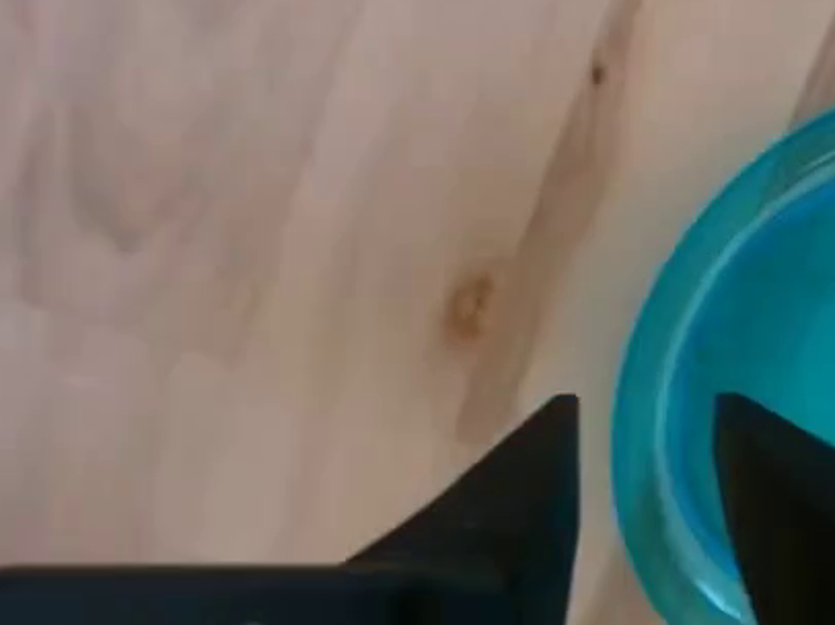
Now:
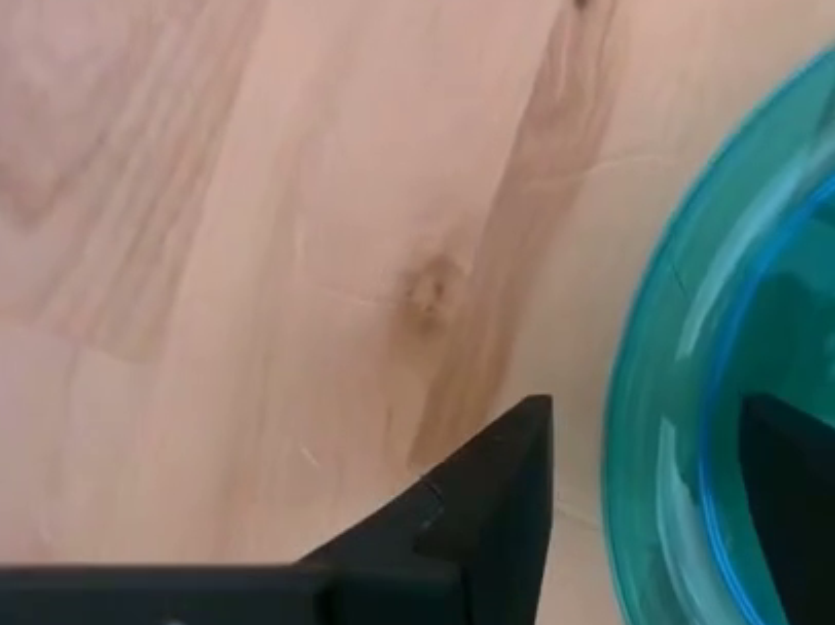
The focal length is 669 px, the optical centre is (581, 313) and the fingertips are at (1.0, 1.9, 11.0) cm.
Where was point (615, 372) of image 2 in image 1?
[622, 374]
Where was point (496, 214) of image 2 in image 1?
[525, 246]
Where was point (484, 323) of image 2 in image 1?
[514, 328]
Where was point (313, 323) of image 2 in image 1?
[377, 330]
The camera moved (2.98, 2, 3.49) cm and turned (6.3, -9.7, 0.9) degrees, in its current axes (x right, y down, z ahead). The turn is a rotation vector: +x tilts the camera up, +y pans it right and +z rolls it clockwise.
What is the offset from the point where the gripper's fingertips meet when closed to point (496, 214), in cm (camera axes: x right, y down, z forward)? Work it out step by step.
Same point in image 1: (525, 246)
Lens distortion: small
Without the rotation = (525, 246) rotated by (-6.3, 9.7, -0.9) degrees = (638, 320)
Parallax in x = 638 - 496 = 142 px
Pixels from centre = 638 - 581 = 57 px
Depth = (focal length * move right - pixels from centre * move ahead) / parallax = (669 * 2.98 - 57 * 3.49) / 142 = (1993.62 - 198.93) / 142 = 1794.69 / 142 = 12.6 cm
Right of the camera = (x - centre x) * depth / focal length = (496 - 581) * 12.6 / 669 = -1.6 cm
Down from the camera = (y - centre y) * depth / focal length = (214 - 313) * 12.6 / 669 = -1.9 cm
From the fingertips = (right, down, depth) - fingertips = (-1.6, -1.9, 12.6) - (1.0, 1.9, 11.0) = (-2.6, -3.8, 1.6) cm
Would closing now pinch that exact spot? no
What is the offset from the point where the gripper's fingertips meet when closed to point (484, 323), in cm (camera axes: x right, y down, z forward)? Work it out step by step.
Same point in image 1: (514, 328)
Lens distortion: small
Without the rotation = (514, 328) rotated by (-6.3, 9.7, -0.9) degrees = (628, 402)
Parallax in x = 628 - 484 = 144 px
Pixels from centre = 628 - 581 = 47 px
Depth = (focal length * move right - pixels from centre * move ahead) / parallax = (669 * 2.98 - 47 * 3.49) / 144 = (1993.62 - 164.03) / 144 = 1829.59 / 144 = 12.7 cm
Right of the camera = (x - centre x) * depth / focal length = (484 - 581) * 12.7 / 669 = -1.8 cm
Down from the camera = (y - centre y) * depth / focal length = (323 - 313) * 12.7 / 669 = 0.2 cm
From the fingertips = (right, down, depth) - fingertips = (-1.8, 0.2, 12.7) - (1.0, 1.9, 11.0) = (-2.8, -1.7, 1.7) cm
Would closing now pinch that exact spot? no
